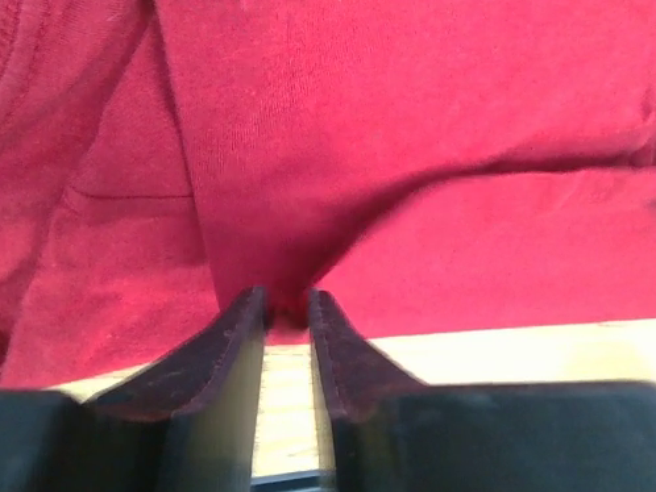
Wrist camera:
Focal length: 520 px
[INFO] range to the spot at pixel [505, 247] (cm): 22.8
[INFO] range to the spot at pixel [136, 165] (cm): 15.0
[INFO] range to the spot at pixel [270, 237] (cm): 18.4
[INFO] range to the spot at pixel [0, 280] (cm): 15.5
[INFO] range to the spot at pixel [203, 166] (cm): 15.8
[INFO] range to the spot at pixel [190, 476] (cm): 5.5
